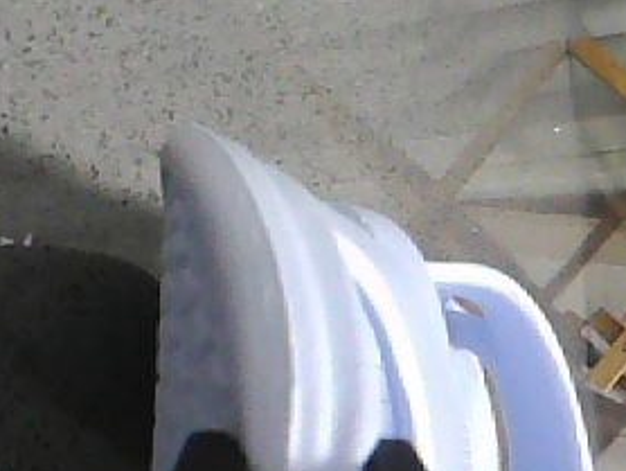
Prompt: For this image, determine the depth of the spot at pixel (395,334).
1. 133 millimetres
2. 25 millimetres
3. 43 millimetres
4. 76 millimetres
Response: 1

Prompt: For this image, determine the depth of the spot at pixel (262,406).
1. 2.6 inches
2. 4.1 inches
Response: 2

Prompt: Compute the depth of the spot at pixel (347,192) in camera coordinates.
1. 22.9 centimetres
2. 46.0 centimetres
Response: 2

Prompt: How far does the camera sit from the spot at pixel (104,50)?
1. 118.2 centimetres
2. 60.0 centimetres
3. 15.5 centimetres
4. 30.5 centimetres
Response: 4

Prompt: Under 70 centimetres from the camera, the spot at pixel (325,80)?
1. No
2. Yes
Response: 2

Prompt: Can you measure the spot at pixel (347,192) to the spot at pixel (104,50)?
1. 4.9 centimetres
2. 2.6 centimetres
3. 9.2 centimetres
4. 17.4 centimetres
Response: 4

